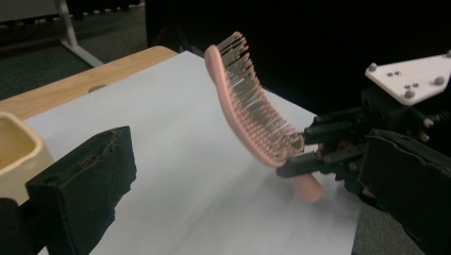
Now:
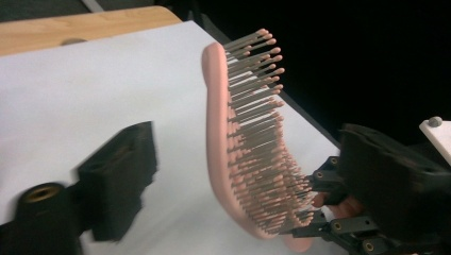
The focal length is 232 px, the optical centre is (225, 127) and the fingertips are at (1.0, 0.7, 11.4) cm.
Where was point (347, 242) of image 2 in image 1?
[338, 168]
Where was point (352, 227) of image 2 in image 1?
[340, 156]
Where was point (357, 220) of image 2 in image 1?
[344, 151]
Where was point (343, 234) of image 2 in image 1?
[333, 163]
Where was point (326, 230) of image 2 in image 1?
[320, 164]
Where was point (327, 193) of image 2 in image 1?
[322, 145]
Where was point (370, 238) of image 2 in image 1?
[355, 160]
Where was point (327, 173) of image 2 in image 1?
[315, 128]
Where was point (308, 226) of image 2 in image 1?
[306, 163]
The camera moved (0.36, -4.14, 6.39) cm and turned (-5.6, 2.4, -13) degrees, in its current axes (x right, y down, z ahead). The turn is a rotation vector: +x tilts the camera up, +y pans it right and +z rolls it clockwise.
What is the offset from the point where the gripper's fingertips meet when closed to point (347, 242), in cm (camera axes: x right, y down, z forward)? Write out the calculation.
Same point in image 1: (338, 168)
Lens distortion: small
With the camera's turn undone = (338, 168) rotated by (5.6, -2.4, 13) degrees = (315, 167)
Disparity in y = 167 - 242 = -75 px
Pixels from centre = 167 - 127 = 40 px
Depth = (focal length × move down - pixels from centre × move ahead) / disparity = (232 × (-4.14) - 40 × 6.39) / (-75) = (-960.48 - 255.6) / (-75) = -1216.08 / (-75) = 16.2 cm
Right of the camera ≈ 8.6 cm
Down from the camera ≈ 8.1 cm
Offset = (right, down, depth) - fingertips = (8.6, 8.1, 16.2) - (1.0, 0.7, 11.4) = (7.6, 7.4, 4.8) cm
Between the fingers? no
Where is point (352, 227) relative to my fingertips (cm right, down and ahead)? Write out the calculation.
Same point in image 1: (340, 156)
Lens distortion: small
With the camera's turn undone = (340, 156) rotated by (5.6, -2.4, 13) degrees = (320, 156)
Disparity in y = 156 - 227 = -71 px
Pixels from centre = 156 - 127 = 29 px
Depth = (focal length × move down - pixels from centre × move ahead) / disparity = (232 × (-4.14) - 29 × 6.39) / (-71) = (-960.48 - 185.31) / (-71) = -1145.79 / (-71) = 16.1 cm
Right of the camera = (x - centre x) × depth / focal length = (352 - 225) × 16.1 / 232 = 8.8 cm
Down from the camera = (y - centre y) × depth / focal length = (227 - 127) × 16.1 / 232 = 6.9 cm
Offset = (right, down, depth) - fingertips = (8.8, 6.9, 16.1) - (1.0, 0.7, 11.4) = (7.8, 6.2, 4.7) cm
Between the fingers? no
